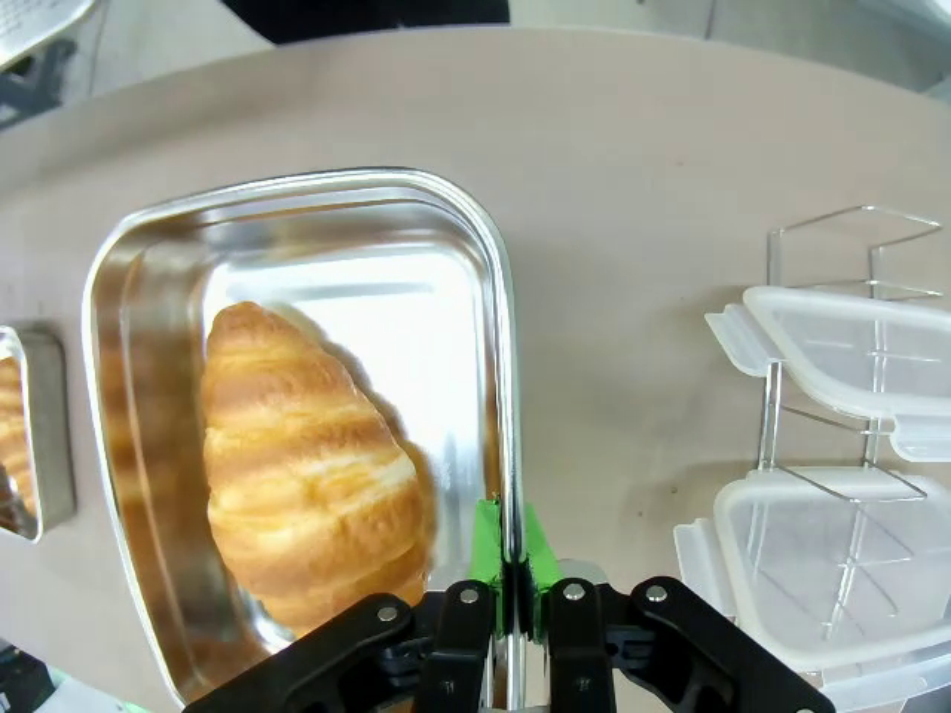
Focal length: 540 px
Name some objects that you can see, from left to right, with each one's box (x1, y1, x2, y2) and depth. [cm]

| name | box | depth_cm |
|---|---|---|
| golden croissant | [0, 358, 36, 515] | 35.2 |
| clear plastic lid | [707, 287, 951, 462] | 30.0 |
| clear plastic lid | [715, 468, 951, 671] | 31.4 |
| metal wire rack | [758, 205, 945, 502] | 29.3 |

